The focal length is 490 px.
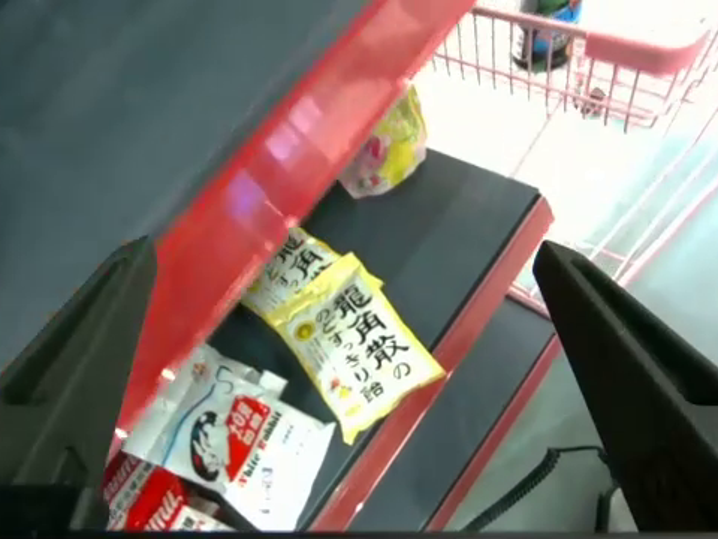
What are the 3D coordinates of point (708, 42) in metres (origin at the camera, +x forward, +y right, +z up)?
(0.444, 0.293, 0.192)

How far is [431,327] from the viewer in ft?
1.875

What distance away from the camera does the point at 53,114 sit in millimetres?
247

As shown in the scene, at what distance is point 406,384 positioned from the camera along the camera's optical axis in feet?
1.730

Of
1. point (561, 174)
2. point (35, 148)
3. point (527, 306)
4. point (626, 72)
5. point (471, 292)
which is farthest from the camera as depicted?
point (561, 174)

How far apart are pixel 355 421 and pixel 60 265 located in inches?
15.31

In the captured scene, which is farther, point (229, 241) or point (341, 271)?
point (341, 271)

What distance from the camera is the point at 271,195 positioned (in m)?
0.210

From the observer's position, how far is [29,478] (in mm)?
62

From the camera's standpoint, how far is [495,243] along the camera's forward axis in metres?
0.603

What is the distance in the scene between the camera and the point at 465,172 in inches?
25.88

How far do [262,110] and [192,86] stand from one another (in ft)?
0.142

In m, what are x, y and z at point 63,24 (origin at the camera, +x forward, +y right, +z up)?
(0.297, -0.189, 0.157)

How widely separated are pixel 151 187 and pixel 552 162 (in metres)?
1.179

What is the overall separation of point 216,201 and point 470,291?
1.427ft

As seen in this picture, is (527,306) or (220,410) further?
(527,306)

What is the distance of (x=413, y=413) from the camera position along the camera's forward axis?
0.555m

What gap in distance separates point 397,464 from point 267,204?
79.0 centimetres

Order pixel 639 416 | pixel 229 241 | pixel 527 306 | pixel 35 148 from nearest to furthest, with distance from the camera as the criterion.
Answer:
pixel 639 416 → pixel 229 241 → pixel 35 148 → pixel 527 306

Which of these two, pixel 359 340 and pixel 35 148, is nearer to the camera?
pixel 35 148

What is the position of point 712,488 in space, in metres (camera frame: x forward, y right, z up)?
(0.076, 0.052, -0.032)

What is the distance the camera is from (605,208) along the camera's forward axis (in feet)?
3.688

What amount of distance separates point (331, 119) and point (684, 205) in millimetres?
1100
